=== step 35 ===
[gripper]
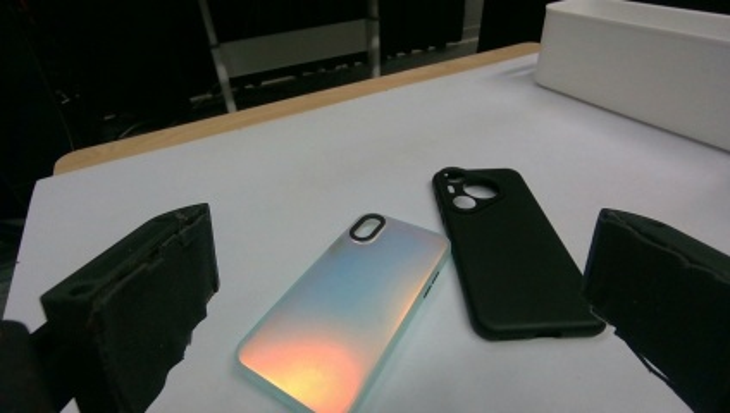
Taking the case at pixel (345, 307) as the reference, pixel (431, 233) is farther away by 1.8 inches.
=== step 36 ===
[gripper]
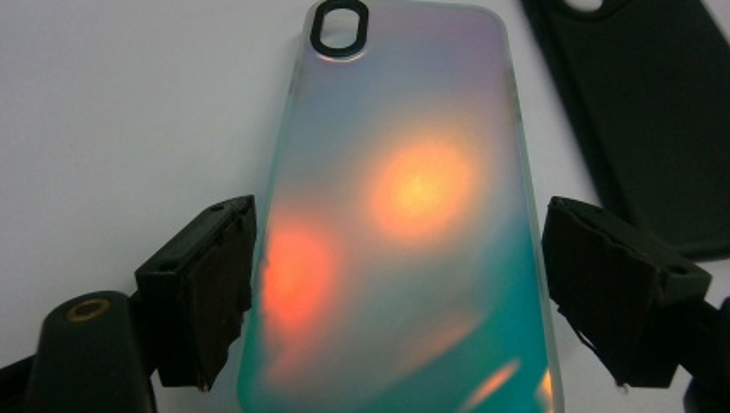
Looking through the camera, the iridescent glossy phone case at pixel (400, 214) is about 3.5 inches away.
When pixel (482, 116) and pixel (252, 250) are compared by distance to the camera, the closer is pixel (252, 250).
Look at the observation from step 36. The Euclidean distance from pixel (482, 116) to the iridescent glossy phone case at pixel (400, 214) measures 1.6 inches.
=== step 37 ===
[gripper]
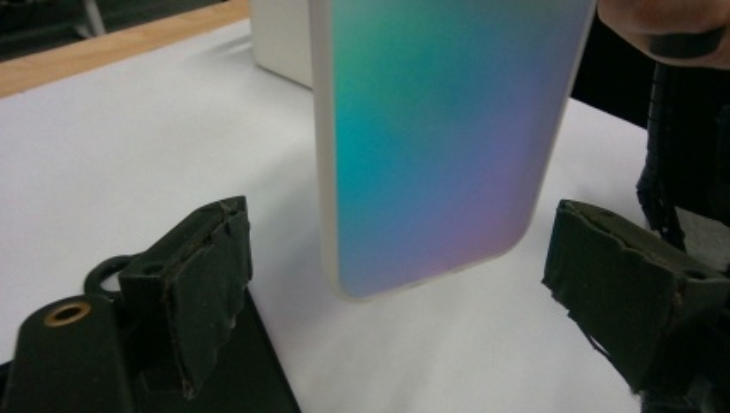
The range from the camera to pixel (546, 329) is 9.3 inches.
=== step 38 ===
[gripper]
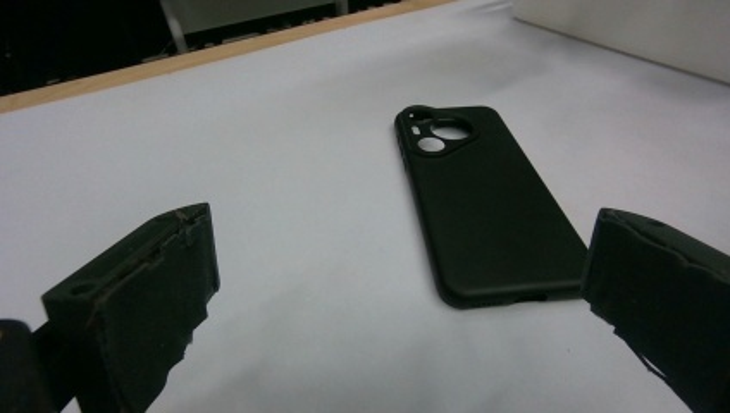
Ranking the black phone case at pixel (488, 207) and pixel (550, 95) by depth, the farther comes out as pixel (550, 95).
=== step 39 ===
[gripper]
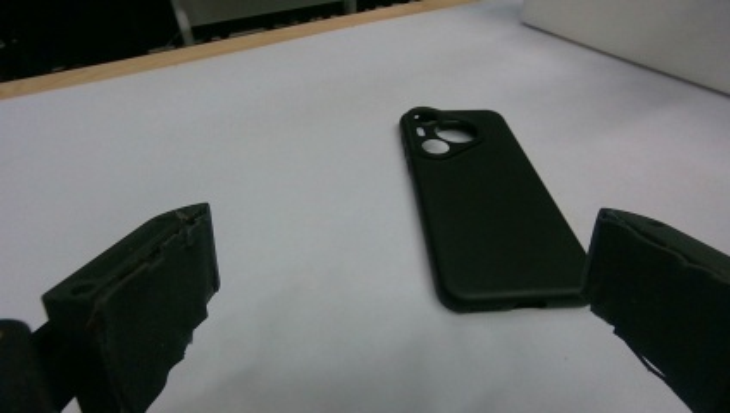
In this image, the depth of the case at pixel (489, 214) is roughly 7.9 inches.
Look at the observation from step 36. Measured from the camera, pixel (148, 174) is 5.0 inches away.
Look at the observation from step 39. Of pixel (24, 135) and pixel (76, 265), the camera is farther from pixel (24, 135).
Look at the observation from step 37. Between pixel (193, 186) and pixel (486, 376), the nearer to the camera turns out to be pixel (486, 376).
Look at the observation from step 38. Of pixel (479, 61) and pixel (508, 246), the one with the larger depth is pixel (479, 61).
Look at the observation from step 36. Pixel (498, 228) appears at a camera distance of 3.5 inches.
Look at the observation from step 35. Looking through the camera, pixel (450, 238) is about 10.6 inches away.
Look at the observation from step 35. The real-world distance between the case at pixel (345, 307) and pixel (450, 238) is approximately 3.7 inches.
